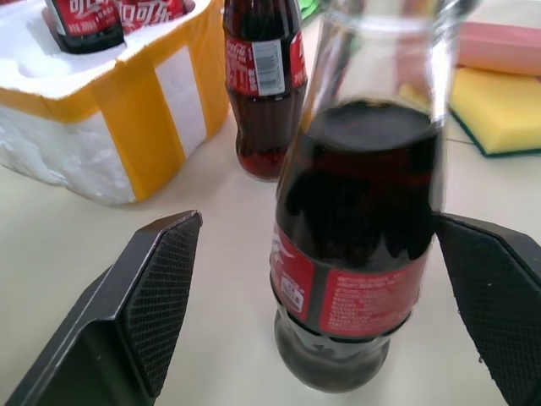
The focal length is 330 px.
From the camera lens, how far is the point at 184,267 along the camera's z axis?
0.086 meters

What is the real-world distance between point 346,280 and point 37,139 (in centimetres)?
21.6

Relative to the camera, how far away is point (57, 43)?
0.918 ft

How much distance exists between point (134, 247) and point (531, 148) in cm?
32.8

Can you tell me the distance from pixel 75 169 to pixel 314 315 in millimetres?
194

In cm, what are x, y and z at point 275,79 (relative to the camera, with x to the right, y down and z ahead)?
(0.6, -8.0, 21.5)

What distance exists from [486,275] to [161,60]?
220 mm

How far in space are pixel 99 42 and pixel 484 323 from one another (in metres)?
0.332

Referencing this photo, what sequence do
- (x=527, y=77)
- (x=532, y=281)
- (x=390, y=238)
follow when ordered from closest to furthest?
(x=532, y=281) < (x=390, y=238) < (x=527, y=77)

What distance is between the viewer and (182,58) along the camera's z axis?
0.240 metres

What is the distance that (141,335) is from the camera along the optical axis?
0.205ft

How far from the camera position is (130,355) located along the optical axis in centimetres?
6.1

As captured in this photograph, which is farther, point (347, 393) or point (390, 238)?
point (347, 393)

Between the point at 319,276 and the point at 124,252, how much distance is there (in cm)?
5.6

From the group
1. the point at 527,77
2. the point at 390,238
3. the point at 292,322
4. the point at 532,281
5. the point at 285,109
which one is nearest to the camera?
the point at 532,281

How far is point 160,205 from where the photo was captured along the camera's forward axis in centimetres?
25.7

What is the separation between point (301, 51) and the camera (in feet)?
0.719

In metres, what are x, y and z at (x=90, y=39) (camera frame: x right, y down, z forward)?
(-0.151, -0.140, 0.282)

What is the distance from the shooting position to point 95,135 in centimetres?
19.4

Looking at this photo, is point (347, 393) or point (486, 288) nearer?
point (486, 288)

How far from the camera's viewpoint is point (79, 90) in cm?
17.6

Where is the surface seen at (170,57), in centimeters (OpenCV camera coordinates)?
(-6.6, -10.0, 22.9)

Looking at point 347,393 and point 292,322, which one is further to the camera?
point 347,393
